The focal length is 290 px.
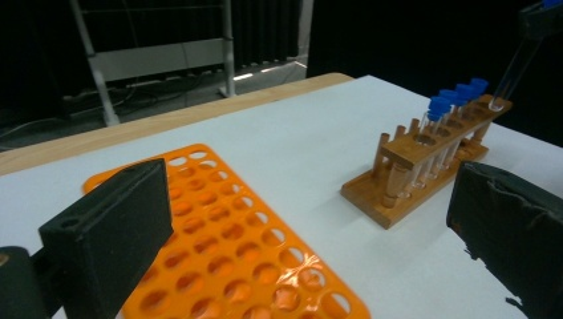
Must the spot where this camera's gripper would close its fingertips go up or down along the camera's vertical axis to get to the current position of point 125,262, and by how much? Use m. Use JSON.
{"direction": "down", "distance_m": 0.023}

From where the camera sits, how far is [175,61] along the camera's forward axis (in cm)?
167.6

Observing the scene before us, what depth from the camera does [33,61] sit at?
128.4cm

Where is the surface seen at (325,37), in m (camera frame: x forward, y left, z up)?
(1.479, -0.228, 0.628)

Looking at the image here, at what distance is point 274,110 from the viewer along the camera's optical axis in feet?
1.664

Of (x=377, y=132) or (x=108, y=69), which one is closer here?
(x=377, y=132)

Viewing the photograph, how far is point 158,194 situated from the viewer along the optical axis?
83 mm

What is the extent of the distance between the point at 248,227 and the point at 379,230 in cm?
14.6

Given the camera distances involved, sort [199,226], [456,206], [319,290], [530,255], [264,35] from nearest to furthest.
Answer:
1. [530,255]
2. [456,206]
3. [319,290]
4. [199,226]
5. [264,35]

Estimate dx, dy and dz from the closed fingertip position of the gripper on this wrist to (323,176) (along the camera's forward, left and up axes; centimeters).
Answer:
(25.5, -4.3, -1.8)

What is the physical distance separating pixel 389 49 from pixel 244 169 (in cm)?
107.6

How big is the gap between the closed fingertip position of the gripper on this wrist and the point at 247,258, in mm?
125

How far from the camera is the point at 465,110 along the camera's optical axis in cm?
34.7

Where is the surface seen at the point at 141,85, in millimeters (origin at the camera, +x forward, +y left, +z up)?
(2077, 1015, 537)

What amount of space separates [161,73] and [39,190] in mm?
2018

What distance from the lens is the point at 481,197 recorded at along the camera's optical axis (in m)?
0.075

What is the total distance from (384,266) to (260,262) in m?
0.127

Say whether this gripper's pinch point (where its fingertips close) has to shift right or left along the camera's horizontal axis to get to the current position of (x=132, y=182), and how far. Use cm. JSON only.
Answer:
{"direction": "left", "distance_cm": 4.8}

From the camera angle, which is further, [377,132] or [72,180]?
[377,132]

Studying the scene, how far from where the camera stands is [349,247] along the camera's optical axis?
0.278 meters

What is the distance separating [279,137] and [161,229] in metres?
0.358

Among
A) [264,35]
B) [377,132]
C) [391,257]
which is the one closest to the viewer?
[391,257]

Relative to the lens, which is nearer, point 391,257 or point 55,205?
point 391,257

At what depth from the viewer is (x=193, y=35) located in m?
2.060

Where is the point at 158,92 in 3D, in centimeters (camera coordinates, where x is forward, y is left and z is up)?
(202.8, 86.8, 47.7)

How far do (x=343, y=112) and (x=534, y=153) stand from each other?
0.298 m

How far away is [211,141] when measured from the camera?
0.417 metres
